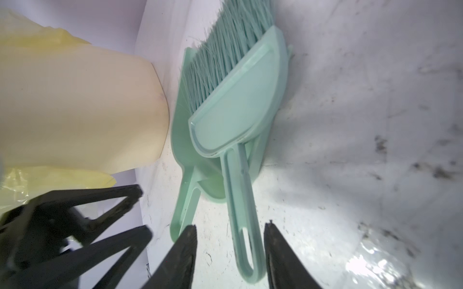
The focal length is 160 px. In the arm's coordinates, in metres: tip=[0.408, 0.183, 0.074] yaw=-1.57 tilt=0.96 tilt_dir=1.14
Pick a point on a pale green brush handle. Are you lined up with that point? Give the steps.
Pale green brush handle: pixel (235, 170)
Where the gripper would land if it went straight down: (247, 221)
Offset right in the picture ≈ -0.017 m
Offset up in the picture ≈ 0.027 m
Picture right, in the arm's axes = (cos(yaw), sin(yaw)) = (cos(-1.57), sin(-1.57)) = (0.001, -1.000)
Picture up, in the arm's axes = (-sin(yaw), cos(yaw)) = (1.000, 0.001)
Move = offset right × picture right + offset up × picture up = -0.017 × (0.001, -1.000) + 0.027 × (1.000, 0.001) = (0.027, 0.017) m
Goal = tip + move = (0.408, 0.183) + (0.027, 0.017) = (0.435, 0.200) m
Distance to move = √(0.027² + 0.017²) = 0.032 m
Lined up (within 0.02 m)? 0.032 ≥ 0.02, so no
